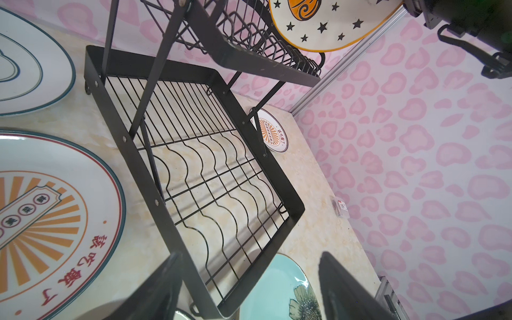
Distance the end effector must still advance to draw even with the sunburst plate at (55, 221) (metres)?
0.095 metres
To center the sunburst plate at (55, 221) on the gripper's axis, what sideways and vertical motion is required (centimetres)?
left by 22.0 centimetres and down by 6.3 centimetres
